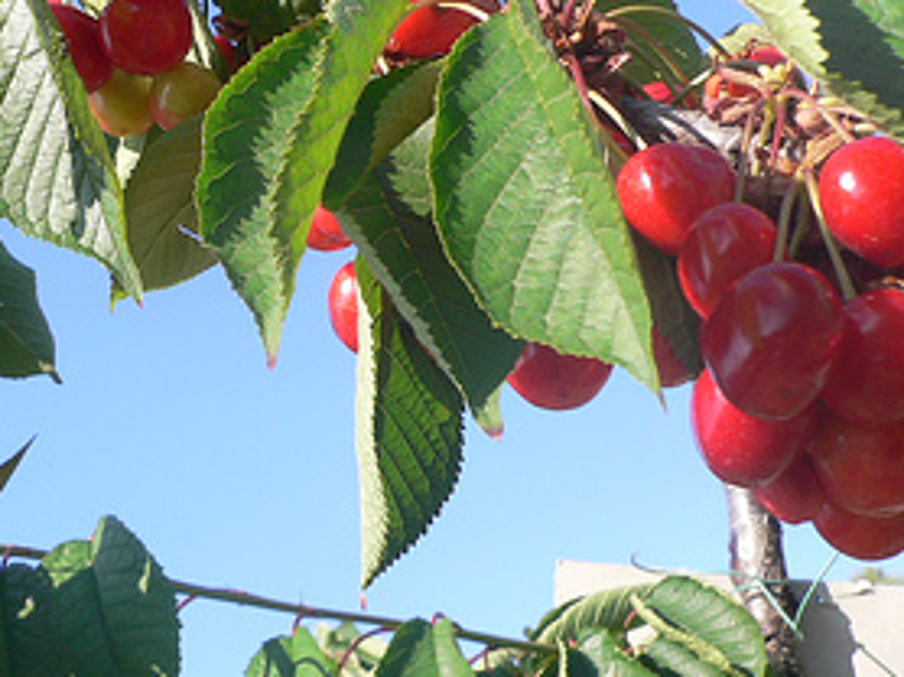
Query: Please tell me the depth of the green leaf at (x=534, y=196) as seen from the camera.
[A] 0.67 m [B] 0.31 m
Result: B
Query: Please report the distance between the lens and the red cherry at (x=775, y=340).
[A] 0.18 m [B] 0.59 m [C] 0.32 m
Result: C
